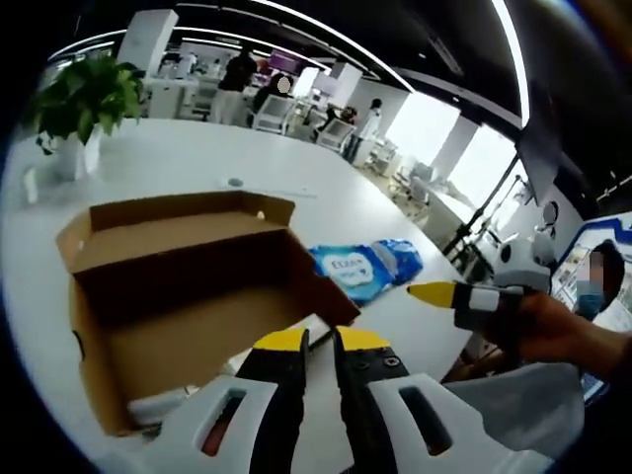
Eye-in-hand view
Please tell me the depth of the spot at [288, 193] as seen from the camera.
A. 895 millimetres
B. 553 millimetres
B.
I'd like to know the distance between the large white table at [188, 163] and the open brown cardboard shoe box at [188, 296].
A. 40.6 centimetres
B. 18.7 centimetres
A.
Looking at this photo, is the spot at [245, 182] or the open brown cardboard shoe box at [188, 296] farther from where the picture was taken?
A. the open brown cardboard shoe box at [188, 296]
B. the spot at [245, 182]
B.
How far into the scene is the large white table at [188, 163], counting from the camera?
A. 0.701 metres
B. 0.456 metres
B.
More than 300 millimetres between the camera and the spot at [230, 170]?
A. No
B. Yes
B.
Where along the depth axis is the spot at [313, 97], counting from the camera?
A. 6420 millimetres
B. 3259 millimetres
B.
